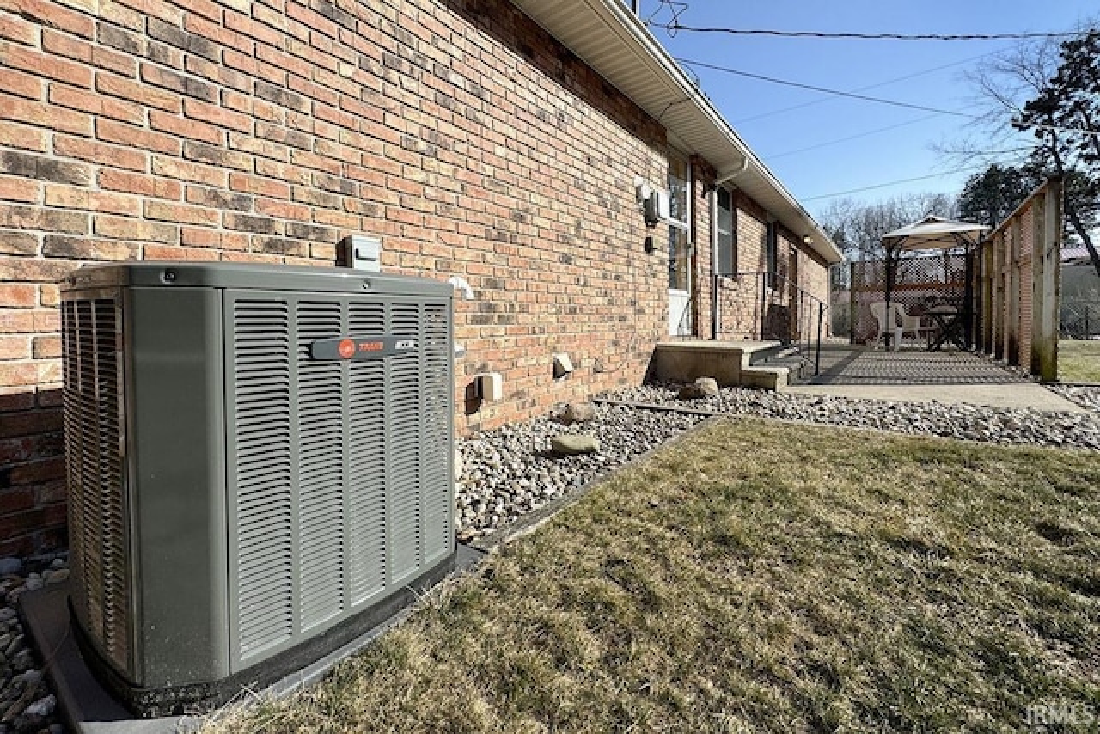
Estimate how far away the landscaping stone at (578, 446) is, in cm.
320.4
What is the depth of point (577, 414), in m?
3.982
